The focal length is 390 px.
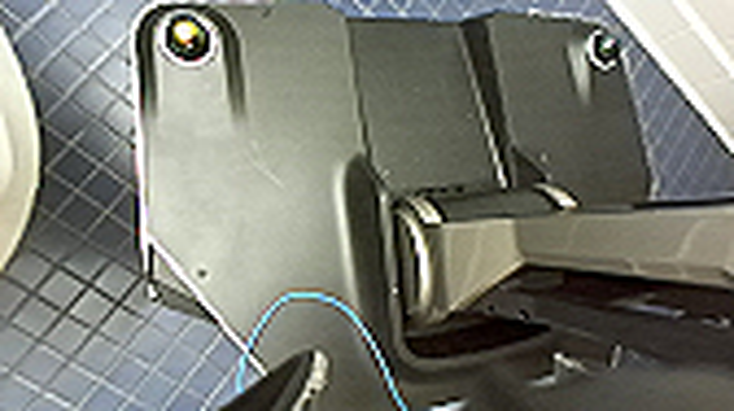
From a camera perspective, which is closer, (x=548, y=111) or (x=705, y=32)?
(x=548, y=111)

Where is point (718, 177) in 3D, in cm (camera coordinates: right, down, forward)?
(88.0, -9.7, 96.0)

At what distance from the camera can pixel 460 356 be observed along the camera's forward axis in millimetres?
394

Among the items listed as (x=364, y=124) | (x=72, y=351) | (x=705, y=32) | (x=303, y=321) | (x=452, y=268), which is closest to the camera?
(x=452, y=268)

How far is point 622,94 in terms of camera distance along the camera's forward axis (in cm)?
54.0

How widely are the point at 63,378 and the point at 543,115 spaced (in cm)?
77.8

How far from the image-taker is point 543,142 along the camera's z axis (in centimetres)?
49.0

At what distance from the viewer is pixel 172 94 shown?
37.8 cm

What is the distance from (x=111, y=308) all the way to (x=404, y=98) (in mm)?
541

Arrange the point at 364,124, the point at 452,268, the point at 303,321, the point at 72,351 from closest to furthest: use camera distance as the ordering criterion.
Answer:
1. the point at 452,268
2. the point at 303,321
3. the point at 364,124
4. the point at 72,351

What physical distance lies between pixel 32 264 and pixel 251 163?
439 millimetres

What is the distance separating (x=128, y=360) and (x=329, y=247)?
438 millimetres

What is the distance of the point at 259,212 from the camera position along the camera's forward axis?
0.387m

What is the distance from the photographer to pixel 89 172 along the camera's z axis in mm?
604

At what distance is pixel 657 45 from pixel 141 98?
110.9cm

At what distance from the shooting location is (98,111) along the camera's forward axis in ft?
2.006

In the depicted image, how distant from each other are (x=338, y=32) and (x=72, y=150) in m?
0.460

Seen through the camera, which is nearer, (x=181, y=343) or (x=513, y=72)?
(x=513, y=72)

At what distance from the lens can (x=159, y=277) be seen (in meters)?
0.368

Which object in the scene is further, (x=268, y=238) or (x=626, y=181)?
(x=626, y=181)

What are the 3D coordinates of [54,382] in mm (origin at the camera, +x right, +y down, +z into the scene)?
(-457, 248, 579)

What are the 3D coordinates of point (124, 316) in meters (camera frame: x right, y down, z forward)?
(-0.372, 0.158, 0.611)

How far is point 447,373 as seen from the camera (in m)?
0.402
